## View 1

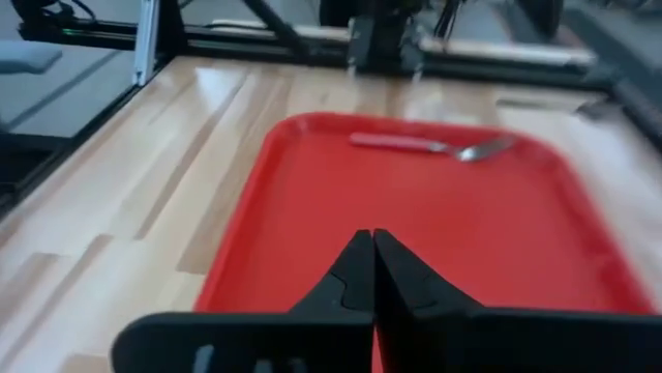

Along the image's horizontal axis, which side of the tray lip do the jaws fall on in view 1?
left
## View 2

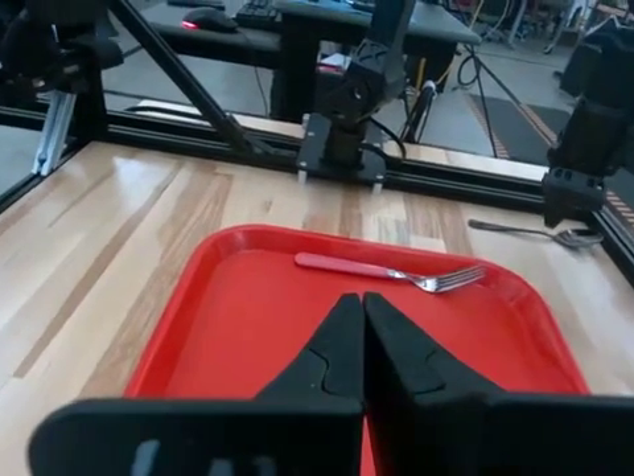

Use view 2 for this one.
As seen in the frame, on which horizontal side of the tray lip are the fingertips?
right
